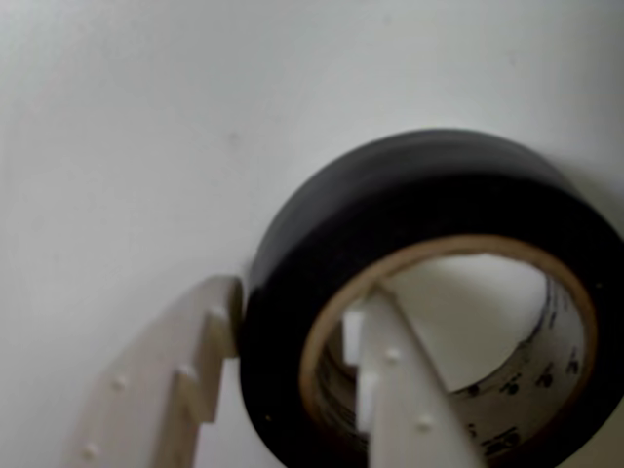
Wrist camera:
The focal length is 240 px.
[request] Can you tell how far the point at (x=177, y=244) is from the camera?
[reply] 12.4 centimetres.
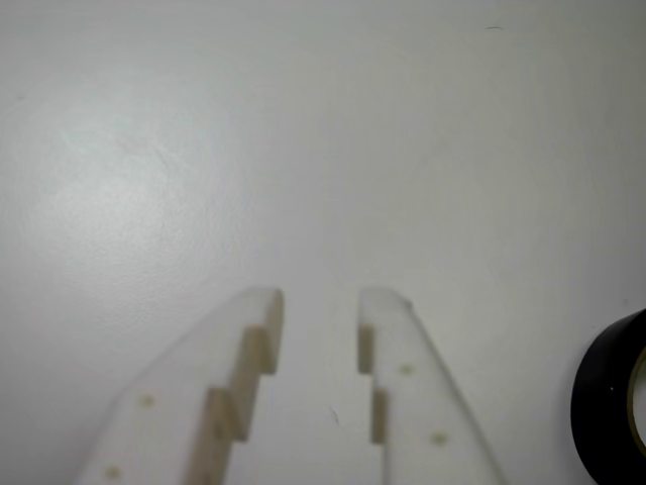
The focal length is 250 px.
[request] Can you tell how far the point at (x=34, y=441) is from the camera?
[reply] 21.1 centimetres.
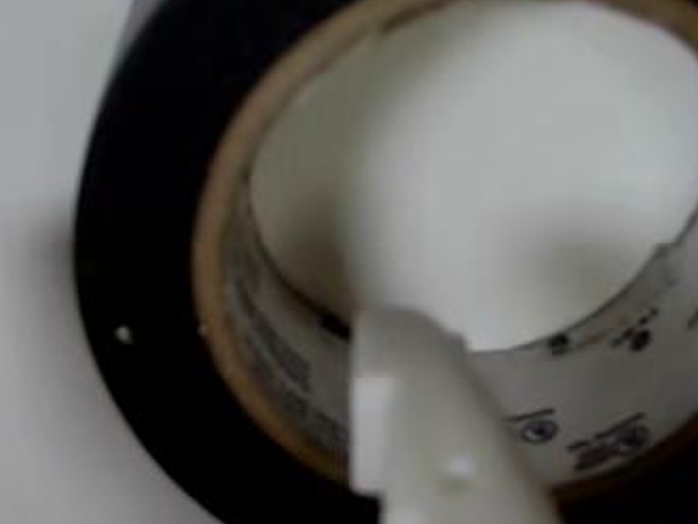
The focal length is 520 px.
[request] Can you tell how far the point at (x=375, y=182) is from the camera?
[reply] 12.6 centimetres.
